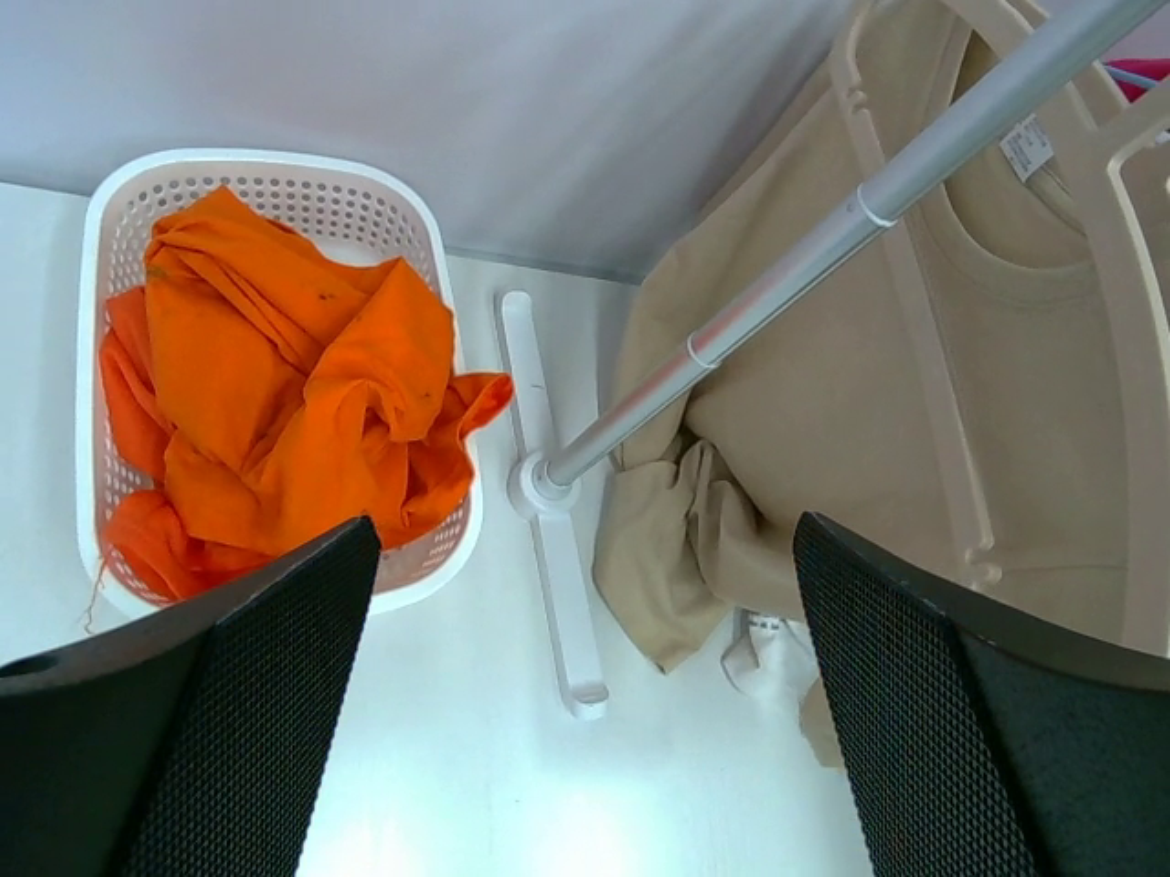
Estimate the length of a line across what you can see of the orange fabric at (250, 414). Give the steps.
Real span ≈ 24.5 cm
Edges: (101, 354), (461, 499)
Span in pixels = √((461 − 101)² + (499 − 354)²) = 388 px
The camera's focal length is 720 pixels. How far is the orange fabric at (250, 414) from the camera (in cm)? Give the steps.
Distance = focal length × real span / span in pixels = 720 × 24.5 / 388 = 45.5 cm
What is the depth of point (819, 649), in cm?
13.5
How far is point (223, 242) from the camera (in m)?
0.439
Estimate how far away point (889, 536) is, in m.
0.415
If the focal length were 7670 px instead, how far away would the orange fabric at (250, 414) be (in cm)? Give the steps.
Distance = focal length × real span / span in pixels = 7670 × 24.5 / 388 = 484.3 cm
